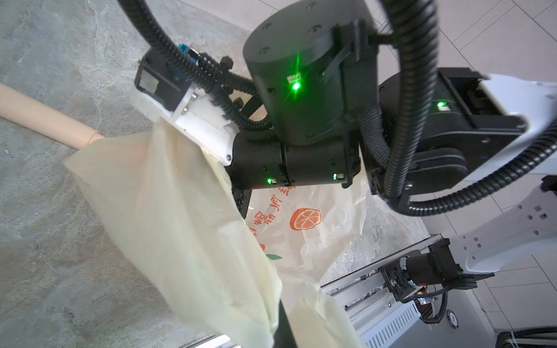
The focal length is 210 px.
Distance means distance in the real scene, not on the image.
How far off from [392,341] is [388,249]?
19.2 centimetres

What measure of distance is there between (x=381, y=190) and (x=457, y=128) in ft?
0.172

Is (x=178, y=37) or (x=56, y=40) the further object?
(x=178, y=37)

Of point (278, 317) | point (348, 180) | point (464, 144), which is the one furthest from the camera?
point (348, 180)

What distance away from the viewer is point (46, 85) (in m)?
0.262

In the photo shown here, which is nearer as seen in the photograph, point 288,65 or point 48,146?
point 288,65

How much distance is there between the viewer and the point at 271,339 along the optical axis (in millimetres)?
62

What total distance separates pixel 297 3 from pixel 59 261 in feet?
1.019

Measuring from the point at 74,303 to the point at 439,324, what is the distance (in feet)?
2.349

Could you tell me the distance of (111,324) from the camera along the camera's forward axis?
0.202 meters

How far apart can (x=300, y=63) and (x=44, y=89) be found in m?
0.361

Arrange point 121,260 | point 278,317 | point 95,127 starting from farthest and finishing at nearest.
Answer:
point 95,127, point 121,260, point 278,317

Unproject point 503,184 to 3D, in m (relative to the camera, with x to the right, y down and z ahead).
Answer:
(0.126, 0.006, 0.122)

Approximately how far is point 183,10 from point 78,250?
20.88 inches

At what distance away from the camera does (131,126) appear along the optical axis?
30.4 cm

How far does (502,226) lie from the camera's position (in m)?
0.346

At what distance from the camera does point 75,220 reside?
22.2 cm

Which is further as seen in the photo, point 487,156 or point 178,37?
point 178,37

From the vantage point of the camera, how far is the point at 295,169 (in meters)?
0.164

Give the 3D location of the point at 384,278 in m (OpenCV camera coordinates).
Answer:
(0.240, 0.223, 0.472)

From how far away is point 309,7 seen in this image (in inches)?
4.59

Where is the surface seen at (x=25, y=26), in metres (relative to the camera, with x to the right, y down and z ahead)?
(-0.359, -0.197, 0.278)

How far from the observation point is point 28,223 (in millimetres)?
199
